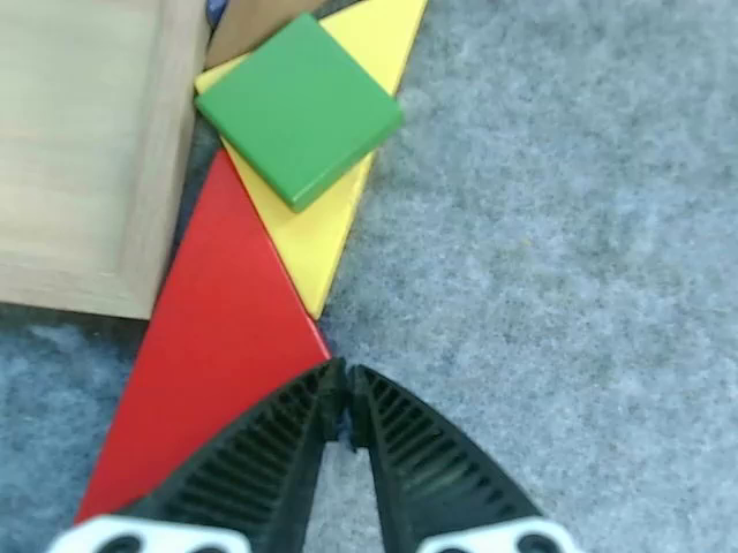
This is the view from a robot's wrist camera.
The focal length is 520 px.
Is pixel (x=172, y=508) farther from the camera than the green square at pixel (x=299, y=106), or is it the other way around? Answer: green square at pixel (x=299, y=106)
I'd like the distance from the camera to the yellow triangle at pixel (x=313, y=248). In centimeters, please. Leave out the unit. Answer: 12.4
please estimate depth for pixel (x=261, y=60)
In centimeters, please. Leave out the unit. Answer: 12.1
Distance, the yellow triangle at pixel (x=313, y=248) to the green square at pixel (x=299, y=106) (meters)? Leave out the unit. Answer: 0.033
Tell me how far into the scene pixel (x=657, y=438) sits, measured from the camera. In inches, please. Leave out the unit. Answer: 5.3
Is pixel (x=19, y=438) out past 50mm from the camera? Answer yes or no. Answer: yes
